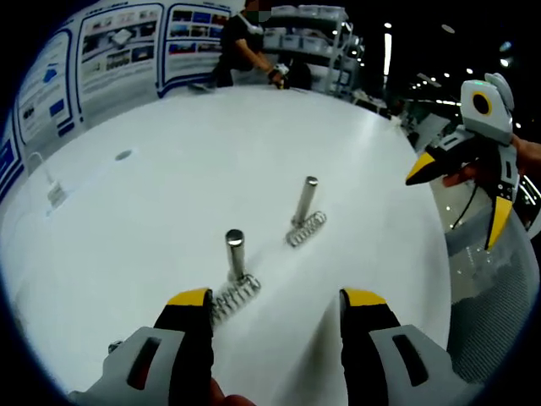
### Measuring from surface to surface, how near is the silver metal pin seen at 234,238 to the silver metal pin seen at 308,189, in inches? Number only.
3.0

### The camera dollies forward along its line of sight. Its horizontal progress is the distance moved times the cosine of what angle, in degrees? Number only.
42

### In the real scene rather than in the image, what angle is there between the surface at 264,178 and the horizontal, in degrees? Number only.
0

